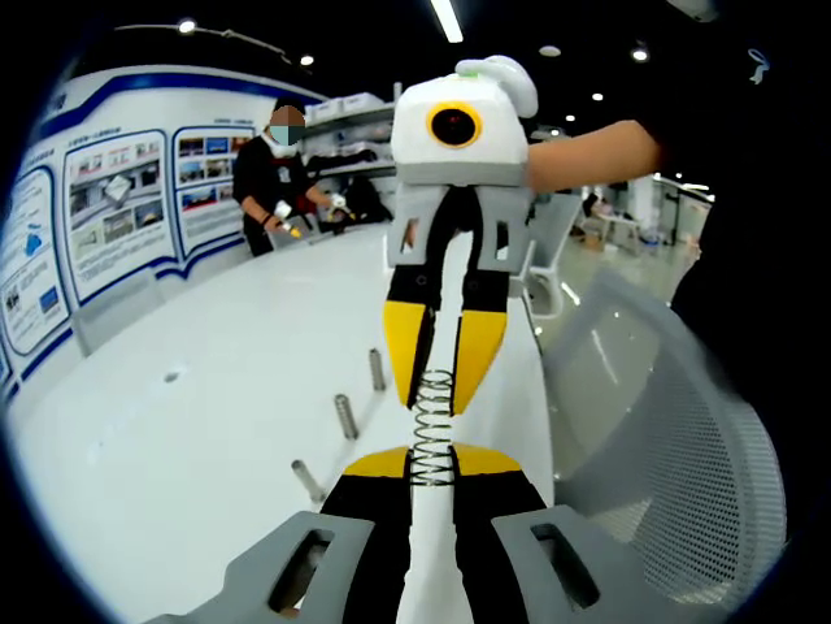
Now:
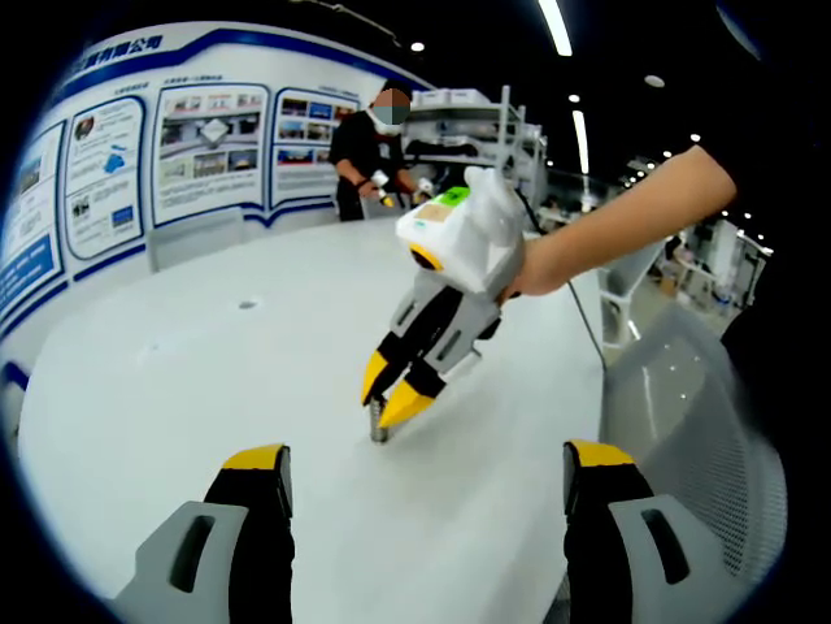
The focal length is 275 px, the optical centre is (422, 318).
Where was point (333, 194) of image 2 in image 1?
[241, 229]
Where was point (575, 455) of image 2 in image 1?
on the gripper
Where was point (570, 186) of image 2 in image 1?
hidden
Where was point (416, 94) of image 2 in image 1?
[308, 109]
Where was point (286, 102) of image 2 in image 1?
[182, 143]
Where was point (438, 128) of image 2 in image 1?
[335, 139]
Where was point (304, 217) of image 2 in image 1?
[218, 261]
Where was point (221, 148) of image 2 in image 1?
[126, 206]
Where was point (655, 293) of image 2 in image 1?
[580, 251]
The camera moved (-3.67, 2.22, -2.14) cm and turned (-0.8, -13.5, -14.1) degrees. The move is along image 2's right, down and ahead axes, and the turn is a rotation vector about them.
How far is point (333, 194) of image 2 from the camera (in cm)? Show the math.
Match in image 1: (241, 229)
Lens distortion: too large to triangulate
Estimated depth ≈ 238.2 cm
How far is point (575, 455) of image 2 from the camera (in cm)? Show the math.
Match in image 1: it moves with the camera, so can't triangulate
Estimated depth ≈ 8.3 cm
